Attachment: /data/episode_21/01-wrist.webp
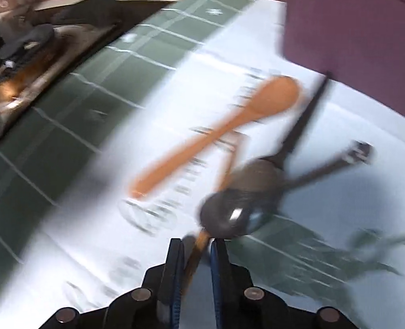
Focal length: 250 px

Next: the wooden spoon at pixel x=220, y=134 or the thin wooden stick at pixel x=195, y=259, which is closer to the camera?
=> the thin wooden stick
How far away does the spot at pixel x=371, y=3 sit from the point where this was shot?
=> about 12.0 centimeters
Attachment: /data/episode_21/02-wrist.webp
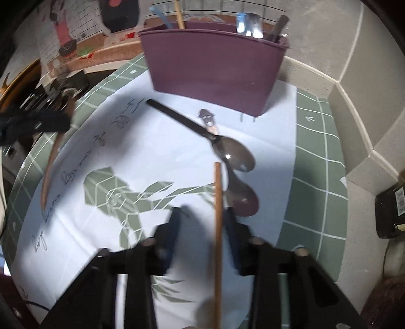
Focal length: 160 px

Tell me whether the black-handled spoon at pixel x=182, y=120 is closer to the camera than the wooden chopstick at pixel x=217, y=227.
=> no
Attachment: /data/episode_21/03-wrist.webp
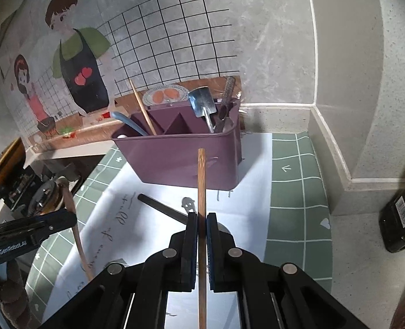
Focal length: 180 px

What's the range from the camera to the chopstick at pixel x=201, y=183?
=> about 12.5 centimeters
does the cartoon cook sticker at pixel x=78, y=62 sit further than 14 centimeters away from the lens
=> yes
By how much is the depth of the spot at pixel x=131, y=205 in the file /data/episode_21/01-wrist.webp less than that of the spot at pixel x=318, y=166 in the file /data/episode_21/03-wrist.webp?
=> 10.0 centimeters
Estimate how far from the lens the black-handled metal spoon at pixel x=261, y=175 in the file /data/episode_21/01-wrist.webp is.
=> about 13.7 centimeters
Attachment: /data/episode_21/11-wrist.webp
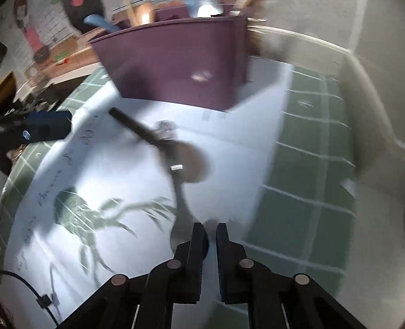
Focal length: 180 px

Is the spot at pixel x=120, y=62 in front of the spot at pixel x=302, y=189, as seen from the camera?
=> no
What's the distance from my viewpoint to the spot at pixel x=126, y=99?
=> about 23.3 centimeters
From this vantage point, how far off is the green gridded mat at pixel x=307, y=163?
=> about 14.1 centimeters
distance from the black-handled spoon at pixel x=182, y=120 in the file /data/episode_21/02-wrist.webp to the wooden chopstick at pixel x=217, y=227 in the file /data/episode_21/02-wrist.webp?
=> about 12.7 centimeters
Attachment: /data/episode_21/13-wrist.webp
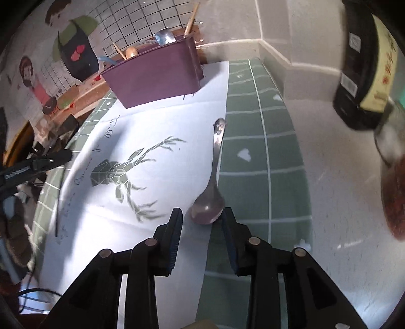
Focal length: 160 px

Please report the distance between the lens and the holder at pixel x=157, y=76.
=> about 22.5 centimeters
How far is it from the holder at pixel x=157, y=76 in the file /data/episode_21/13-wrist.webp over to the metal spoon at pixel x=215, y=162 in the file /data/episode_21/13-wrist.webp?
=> about 19.2 centimeters
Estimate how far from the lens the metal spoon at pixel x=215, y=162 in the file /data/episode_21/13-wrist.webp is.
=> about 16.1 centimeters
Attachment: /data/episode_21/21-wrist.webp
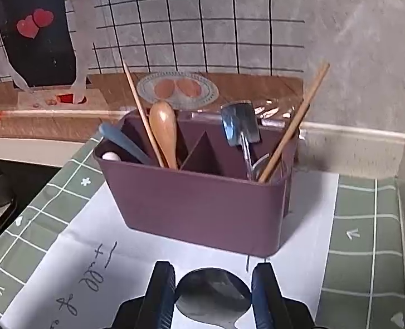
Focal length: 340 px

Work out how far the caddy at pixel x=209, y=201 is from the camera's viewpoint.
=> about 30.3 centimeters
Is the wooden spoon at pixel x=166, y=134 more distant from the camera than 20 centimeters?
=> yes
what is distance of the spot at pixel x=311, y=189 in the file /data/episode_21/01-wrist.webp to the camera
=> about 14.2 centimeters
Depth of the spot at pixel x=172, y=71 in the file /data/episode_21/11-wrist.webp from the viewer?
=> about 16.6 centimeters
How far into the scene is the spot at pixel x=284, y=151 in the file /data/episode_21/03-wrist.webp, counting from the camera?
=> about 28.9 centimeters
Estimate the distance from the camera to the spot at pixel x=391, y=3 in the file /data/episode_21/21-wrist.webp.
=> about 29.3 centimeters
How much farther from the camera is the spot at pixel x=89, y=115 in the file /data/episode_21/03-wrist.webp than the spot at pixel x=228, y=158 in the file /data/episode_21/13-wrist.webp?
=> 29.3 centimeters
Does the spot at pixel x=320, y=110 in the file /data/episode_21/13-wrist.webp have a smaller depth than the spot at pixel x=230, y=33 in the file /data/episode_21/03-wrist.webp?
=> yes
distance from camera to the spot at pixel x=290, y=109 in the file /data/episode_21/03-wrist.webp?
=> about 30.6 centimeters
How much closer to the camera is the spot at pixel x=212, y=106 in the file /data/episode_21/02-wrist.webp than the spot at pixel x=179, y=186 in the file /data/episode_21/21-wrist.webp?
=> 10.8 centimeters
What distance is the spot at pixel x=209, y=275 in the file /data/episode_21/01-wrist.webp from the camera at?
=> about 11.9 centimeters
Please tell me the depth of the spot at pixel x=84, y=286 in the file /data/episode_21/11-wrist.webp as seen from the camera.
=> about 10.9 centimeters
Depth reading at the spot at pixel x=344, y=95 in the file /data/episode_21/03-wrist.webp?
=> about 16.4 centimeters
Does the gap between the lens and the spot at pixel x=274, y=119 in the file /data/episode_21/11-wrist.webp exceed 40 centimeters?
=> no
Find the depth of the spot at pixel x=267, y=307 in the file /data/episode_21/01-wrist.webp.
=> about 6.6 centimeters
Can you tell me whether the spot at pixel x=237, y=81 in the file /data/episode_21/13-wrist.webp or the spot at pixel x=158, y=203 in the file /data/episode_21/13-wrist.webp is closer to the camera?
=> the spot at pixel x=158, y=203 in the file /data/episode_21/13-wrist.webp
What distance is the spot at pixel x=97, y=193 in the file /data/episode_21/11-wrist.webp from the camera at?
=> about 15.8 centimeters
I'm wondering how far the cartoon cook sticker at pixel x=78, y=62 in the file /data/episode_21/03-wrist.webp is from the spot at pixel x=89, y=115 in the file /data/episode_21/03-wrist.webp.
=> about 17.6 centimeters
